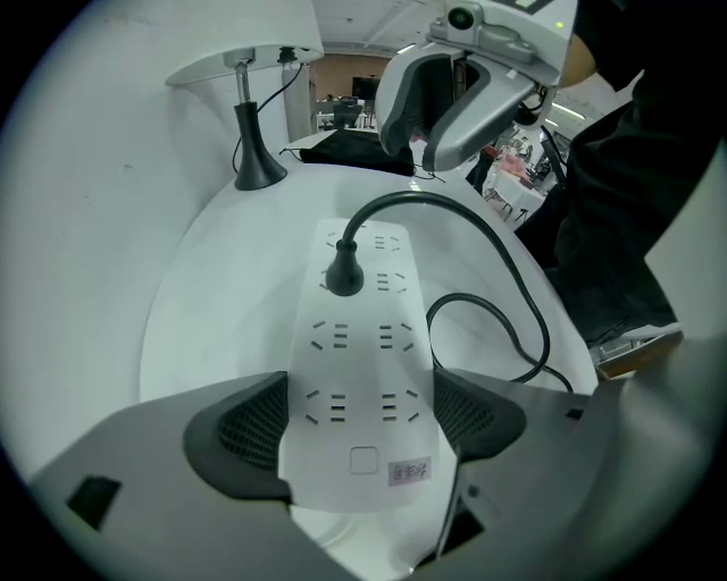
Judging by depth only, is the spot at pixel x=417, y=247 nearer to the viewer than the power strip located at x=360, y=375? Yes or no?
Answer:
No
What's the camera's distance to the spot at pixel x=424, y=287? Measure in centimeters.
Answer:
It's 16.6 centimeters away.
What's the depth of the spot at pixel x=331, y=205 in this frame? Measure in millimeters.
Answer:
218 millimeters, roughly.
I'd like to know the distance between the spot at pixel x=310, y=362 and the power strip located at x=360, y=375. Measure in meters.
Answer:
0.038 meters or so.
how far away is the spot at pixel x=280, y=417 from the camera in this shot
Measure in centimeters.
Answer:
6.5 centimeters or so.
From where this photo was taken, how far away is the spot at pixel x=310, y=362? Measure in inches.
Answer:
It's 4.4 inches away.
